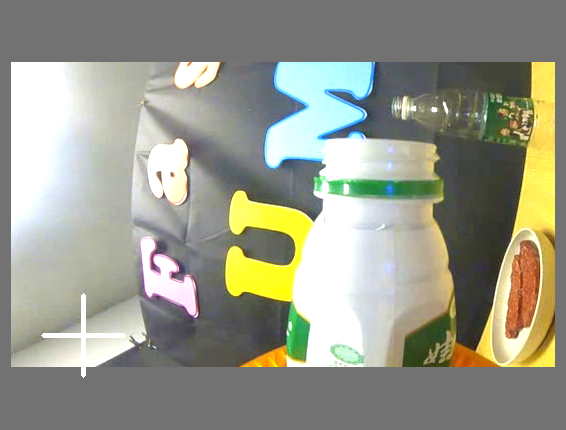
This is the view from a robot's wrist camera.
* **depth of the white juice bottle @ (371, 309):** 8 centimeters
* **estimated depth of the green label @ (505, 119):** 26 centimeters
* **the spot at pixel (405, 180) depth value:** 8 centimeters
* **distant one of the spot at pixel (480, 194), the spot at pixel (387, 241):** The spot at pixel (480, 194)
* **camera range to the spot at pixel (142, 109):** 113 centimeters
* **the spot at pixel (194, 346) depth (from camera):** 113 centimeters
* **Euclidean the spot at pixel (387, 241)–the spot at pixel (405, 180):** 2 centimeters
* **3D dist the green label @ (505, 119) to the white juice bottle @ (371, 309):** 31 centimeters
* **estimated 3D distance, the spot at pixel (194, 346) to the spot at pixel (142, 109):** 103 centimeters
